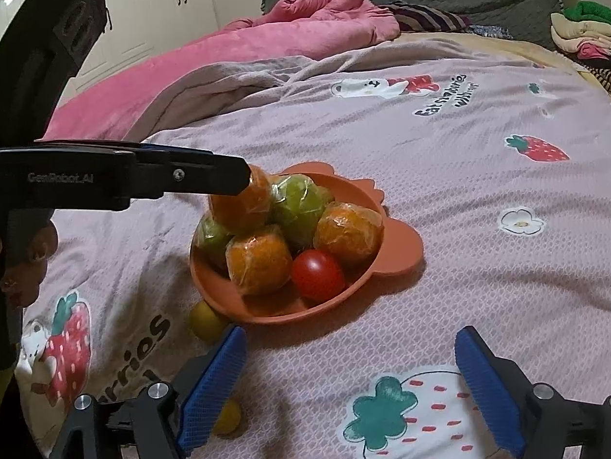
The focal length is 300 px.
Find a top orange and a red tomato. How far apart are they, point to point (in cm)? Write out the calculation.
Top orange: pixel (242, 203), depth ≈ 15.6 cm
Red tomato: pixel (317, 273), depth ≈ 16.2 cm
Gap across the image ≈ 5.7 cm
Depth gap = 16.2 - 15.6 = 0.6 cm
Distance = sqrt(gap across the image^2 + depth gap^2) = sqrt(5.7^2 + 0.6^2) = 5.7 cm
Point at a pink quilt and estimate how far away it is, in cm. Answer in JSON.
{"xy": [257, 42], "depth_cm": 48.6}
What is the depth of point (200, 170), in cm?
11.5
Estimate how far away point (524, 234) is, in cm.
17.3
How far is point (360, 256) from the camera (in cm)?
16.7
